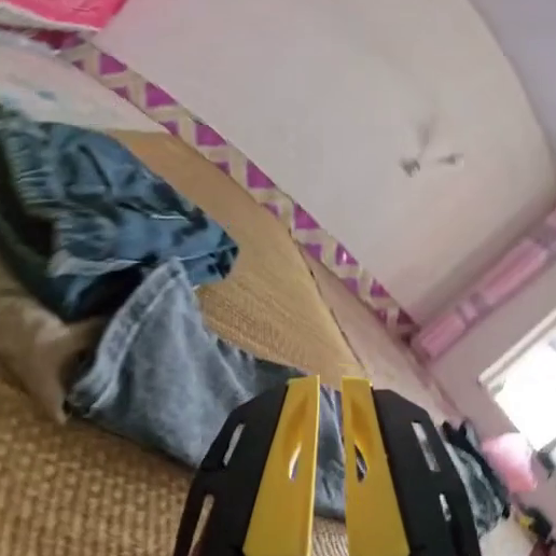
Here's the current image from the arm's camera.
[request] the depth at pixel (x=265, y=181)?
1: 1.23 meters
2: 1.75 meters
[reply] 2
[request] Looking at this photo, what's the depth of pixel (x=263, y=125)?
1: 7.00 meters
2: 1.62 meters
3: 2.64 meters
4: 4.30 meters
[reply] 2
[request] Let me know the depth of the jeans @ (x=169, y=377).
1: 0.22 meters
2: 0.38 meters
[reply] 1
[request] What distance is pixel (x=424, y=147) from the camera at?
1: 3.32 meters
2: 0.91 meters
3: 1.74 meters
4: 0.48 meters
[reply] 3
[request] Estimate the camera's range to pixel (x=355, y=112).
1: 2.72 meters
2: 4.54 meters
3: 1.63 meters
4: 0.97 meters
[reply] 3
[request] What's the depth of pixel (x=342, y=110) in this frame?
1: 0.82 meters
2: 1.62 meters
[reply] 2
